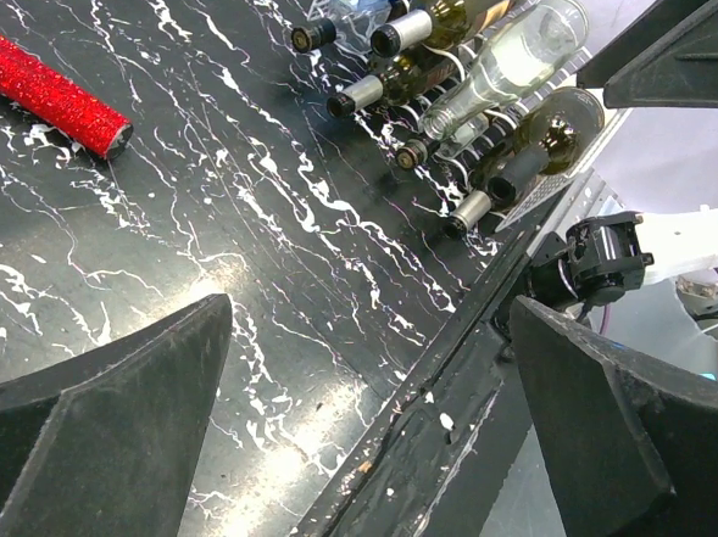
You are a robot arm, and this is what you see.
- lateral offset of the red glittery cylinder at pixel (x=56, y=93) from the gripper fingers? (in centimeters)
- 26.2 cm to the left
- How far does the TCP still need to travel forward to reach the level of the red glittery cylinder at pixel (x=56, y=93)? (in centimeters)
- 26.5 cm
